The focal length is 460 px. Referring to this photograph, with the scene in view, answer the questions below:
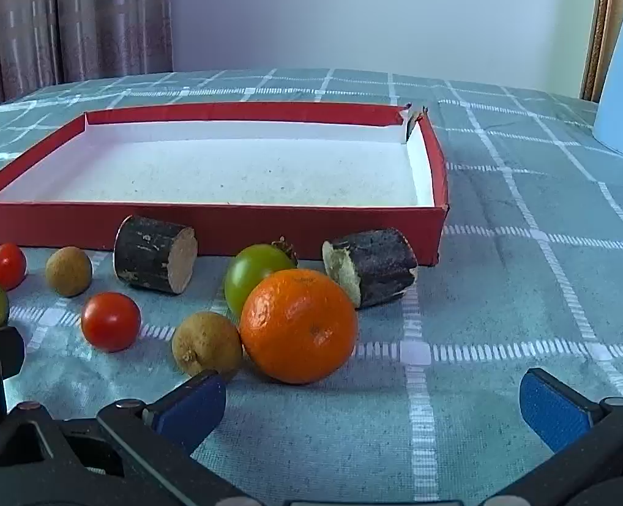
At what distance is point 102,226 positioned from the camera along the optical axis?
245mm

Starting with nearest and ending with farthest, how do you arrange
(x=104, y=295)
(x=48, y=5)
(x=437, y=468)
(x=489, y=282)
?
(x=437, y=468), (x=104, y=295), (x=489, y=282), (x=48, y=5)

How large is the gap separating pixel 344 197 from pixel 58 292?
0.192 meters

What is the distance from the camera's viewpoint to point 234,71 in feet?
2.279

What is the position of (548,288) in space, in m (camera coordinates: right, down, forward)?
(0.127, 0.019, 0.225)

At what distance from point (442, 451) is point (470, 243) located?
0.153 meters

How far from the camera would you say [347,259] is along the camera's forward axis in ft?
0.666

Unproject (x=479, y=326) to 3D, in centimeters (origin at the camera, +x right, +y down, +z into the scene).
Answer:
(7.8, 3.4, 20.3)

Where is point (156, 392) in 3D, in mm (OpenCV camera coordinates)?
(-63, 54, 169)

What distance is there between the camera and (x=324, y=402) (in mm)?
164

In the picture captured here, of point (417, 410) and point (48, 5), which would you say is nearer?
point (417, 410)

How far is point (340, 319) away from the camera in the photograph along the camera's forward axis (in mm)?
169

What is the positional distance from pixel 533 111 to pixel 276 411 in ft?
1.807

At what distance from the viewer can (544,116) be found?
520 mm

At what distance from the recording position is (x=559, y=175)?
36.0 centimetres

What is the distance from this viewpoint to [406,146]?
1.269 ft

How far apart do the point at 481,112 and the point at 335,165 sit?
0.853 ft

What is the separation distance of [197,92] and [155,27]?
959 millimetres

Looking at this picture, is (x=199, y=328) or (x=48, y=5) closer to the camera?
(x=199, y=328)

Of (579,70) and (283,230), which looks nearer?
(283,230)

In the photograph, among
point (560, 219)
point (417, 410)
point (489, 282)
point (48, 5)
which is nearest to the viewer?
point (417, 410)

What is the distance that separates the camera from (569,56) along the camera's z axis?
0.920 metres

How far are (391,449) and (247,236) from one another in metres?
0.138
